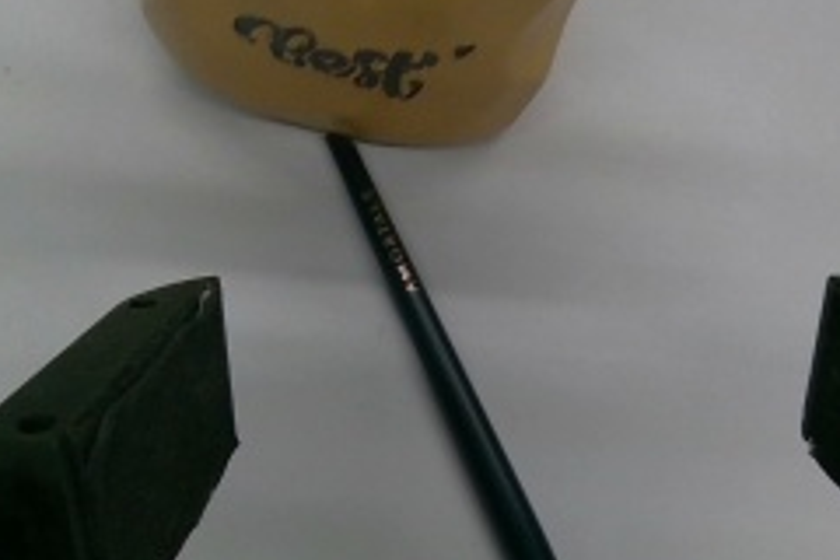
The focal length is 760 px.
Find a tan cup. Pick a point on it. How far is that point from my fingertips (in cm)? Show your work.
Where the fingertips would meet: pixel (541, 362), depth: about 11.2 cm
Tan cup: pixel (362, 12), depth: about 11.3 cm
Forward = object depth - fingertip depth = 11.3 - 11.2 = 0.1 cm
Right of the fingertips: about -2.7 cm
Down from the fingertips: about -5.2 cm
Distance = sqrt(forward^2 + right^2 + down^2) = sqrt(0.1^2 + (-2.7)^2 + (-5.2)^2) = 5.9 cm
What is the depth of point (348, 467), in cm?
13.7
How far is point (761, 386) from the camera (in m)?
0.159
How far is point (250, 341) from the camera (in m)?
0.140
